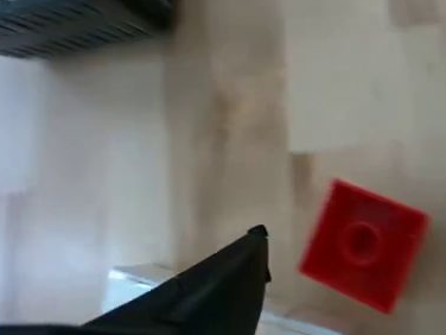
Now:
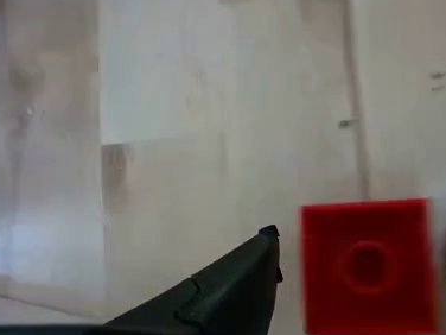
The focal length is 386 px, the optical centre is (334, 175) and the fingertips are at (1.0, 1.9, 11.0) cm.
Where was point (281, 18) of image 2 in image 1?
out of view
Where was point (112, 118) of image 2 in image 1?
[299, 130]
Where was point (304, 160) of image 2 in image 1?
out of view
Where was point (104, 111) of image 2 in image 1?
[292, 124]
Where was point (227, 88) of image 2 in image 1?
[400, 103]
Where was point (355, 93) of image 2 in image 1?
out of view
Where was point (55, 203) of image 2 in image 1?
[251, 202]
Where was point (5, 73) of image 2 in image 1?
[208, 97]
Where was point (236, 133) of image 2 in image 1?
[410, 142]
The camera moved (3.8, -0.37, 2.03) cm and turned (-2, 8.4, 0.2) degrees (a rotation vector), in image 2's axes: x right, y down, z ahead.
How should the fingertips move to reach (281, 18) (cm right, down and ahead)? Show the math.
In image 1: out of view, so can't triangulate
Depth: about 12.4 cm
Right of the camera = (x - centre x) * depth / focal length = (281 - 334) * 12.4 / 386 = -1.7 cm
Down from the camera = (y - centre y) * depth / focal length = (18 - 175) * 12.4 / 386 = -5.0 cm
Offset = (right, down, depth) - fingertips = (-1.7, -5.0, 12.4) - (1.0, 1.9, 11.0) = (-2.7, -6.9, 1.4) cm
Between the fingers? no
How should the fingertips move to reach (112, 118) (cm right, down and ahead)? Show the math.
In image 1: (299, 130)
Lens distortion: small
With the camera's turn undone = (299, 130) rotated by (2, -8.4, -0.2) degrees = (240, 115)
Shift in x = 240 - 112 = 128 px
Pixels from centre = 240 - 334 = -94 px
Depth = (focal length * move right - pixels from centre * move ahead) / shift = (386 * 3.8 - (-94) * 2.03) / 128 = (1466.8 - (-190.82)) / 128 = 1657.62 / 128 = 13.0 cm
Right of the camera = (x - centre x) * depth / focal length = (112 - 334) * 13.0 / 386 = -7.5 cm
Down from the camera = (y - centre y) * depth / focal length = (118 - 175) * 13.0 / 386 = -1.9 cm
Offset = (right, down, depth) - fingertips = (-7.5, -1.9, 13.0) - (1.0, 1.9, 11.0) = (-8.5, -3.8, 2.0) cm
Between the fingers? no
